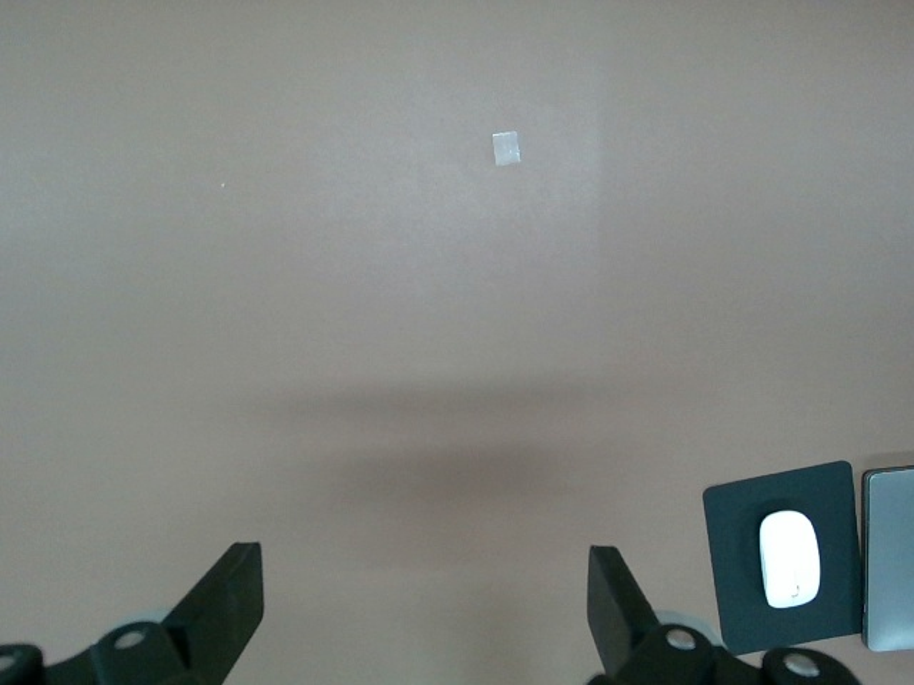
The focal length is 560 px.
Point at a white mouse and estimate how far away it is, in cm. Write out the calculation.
Pixel: (789, 545)
Opposite edges: (785, 512), (794, 606)
Size in pixels = √((794 − 785)² + (606 − 512)²) = 94 px
True size ≈ 10.4 cm
Distance = focal length × true size ÷ size in pixels = 560 × 10.4 ÷ 94 = 62.0 cm
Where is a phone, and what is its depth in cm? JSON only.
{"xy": [887, 493], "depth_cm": 58.1}
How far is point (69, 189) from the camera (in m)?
0.54
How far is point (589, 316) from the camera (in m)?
0.56
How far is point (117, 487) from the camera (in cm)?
58.3
